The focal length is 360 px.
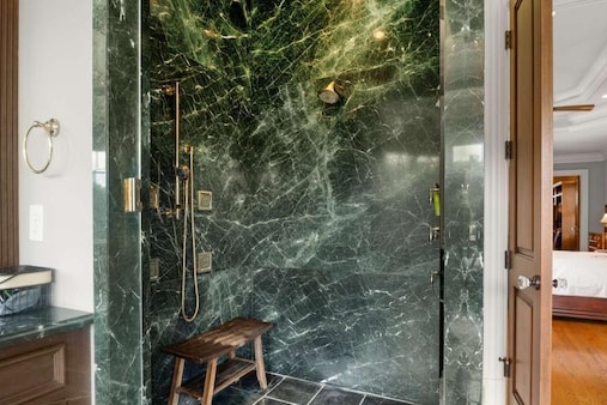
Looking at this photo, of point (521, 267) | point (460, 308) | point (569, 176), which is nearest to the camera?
point (460, 308)

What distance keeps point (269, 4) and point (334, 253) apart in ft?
6.46

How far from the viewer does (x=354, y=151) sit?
253cm

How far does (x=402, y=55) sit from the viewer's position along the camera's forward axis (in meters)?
2.39

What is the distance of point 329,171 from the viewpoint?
2.60 m

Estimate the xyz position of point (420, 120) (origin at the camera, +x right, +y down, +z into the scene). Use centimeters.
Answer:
(77, -53, 233)

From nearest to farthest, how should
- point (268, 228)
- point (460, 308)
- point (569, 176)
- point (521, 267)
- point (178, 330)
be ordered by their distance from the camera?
point (460, 308) → point (521, 267) → point (178, 330) → point (268, 228) → point (569, 176)

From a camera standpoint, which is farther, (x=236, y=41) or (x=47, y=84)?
(x=236, y=41)

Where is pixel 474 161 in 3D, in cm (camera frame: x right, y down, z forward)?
(60, -14, 123)

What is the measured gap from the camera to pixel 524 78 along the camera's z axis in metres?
1.73

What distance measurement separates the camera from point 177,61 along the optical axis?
7.55 feet

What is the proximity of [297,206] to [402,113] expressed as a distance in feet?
3.28

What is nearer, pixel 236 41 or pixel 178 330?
pixel 178 330

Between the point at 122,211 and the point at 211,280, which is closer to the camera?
the point at 122,211

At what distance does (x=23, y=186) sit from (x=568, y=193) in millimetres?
10296

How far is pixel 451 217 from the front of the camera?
4.13ft

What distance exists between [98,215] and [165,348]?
3.93 feet

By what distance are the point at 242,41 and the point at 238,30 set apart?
79 mm

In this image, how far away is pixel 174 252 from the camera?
2.26 m

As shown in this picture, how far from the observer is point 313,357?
2596 mm

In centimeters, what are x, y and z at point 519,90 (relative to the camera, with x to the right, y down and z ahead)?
(113, -58, 185)

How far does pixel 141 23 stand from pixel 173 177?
3.46ft

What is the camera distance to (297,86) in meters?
2.72
